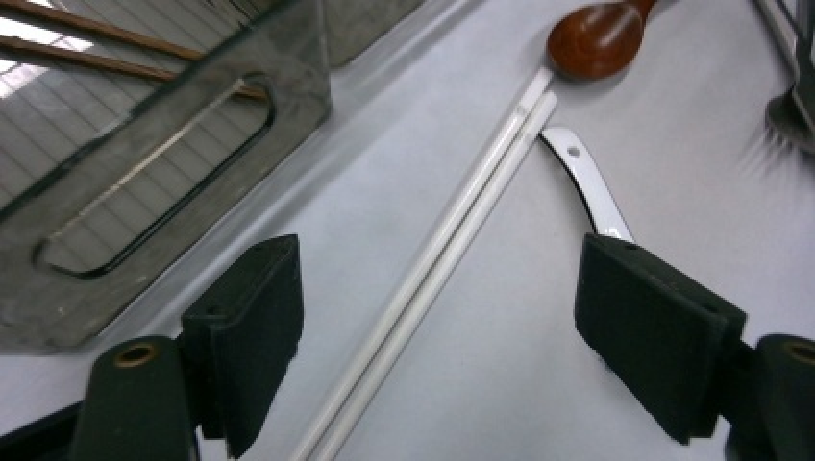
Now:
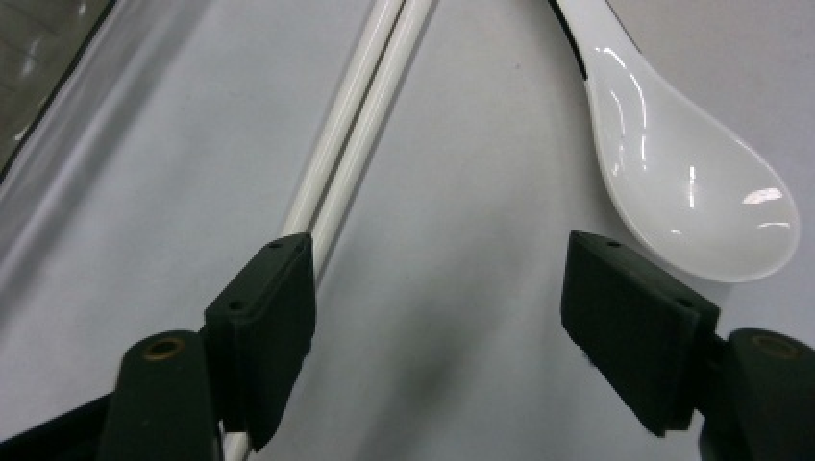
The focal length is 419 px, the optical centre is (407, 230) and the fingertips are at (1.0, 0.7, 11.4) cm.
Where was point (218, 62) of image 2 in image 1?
[360, 189]
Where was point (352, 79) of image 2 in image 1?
[453, 214]
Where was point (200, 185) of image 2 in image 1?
[330, 268]
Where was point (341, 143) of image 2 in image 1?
[435, 257]
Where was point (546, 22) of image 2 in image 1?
[576, 208]
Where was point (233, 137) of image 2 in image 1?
[360, 240]
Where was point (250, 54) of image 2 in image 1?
[383, 188]
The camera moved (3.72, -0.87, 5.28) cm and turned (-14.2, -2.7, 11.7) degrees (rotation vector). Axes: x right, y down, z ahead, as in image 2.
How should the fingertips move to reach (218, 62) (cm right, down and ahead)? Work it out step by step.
In image 1: (360, 189)
Lens distortion: small
Corrected for the turn = (360, 189) rotated by (14.2, 2.7, -11.7) degrees = (359, 90)
Parallax in x = 359 - 218 = 141 px
Pixels from centre = 359 - 407 = -48 px
Depth = (focal length * move right - pixels from centre * move ahead) / parallax = (419 * 3.72 - (-48) * 5.28) / 141 = (1558.68 - (-253.44)) / 141 = 1812.12 / 141 = 12.9 cm
Right of the camera = (x - centre x) * depth / focal length = (218 - 407) * 12.9 / 419 = -5.8 cm
Down from the camera = (y - centre y) * depth / focal length = (62 - 230) * 12.9 / 419 = -5.2 cm
Offset = (right, down, depth) - fingertips = (-5.8, -5.2, 12.9) - (1.0, 0.7, 11.4) = (-6.8, -5.9, 1.5) cm
Between the fingers? no
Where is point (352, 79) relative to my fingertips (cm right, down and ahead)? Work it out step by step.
In image 1: (453, 214)
Lens distortion: small
Corrected for the turn = (453, 214) rotated by (14.2, 2.7, -11.7) degrees = (460, 95)
Parallax in x = 460 - 352 = 108 px
Pixels from centre = 460 - 407 = 53 px
Depth = (focal length * move right - pixels from centre * move ahead) / parallax = (419 * 3.72 - 53 * 5.28) / 108 = (1558.68 - 279.84) / 108 = 1278.84 / 108 = 11.8 cm
Right of the camera = (x - centre x) * depth / focal length = (352 - 407) * 11.8 / 419 = -1.5 cm
Down from the camera = (y - centre y) * depth / focal length = (79 - 230) * 11.8 / 419 = -4.3 cm
Offset = (right, down, depth) - fingertips = (-1.5, -4.3, 11.8) - (1.0, 0.7, 11.4) = (-2.5, -5.0, 0.4) cm
Between the fingers? no
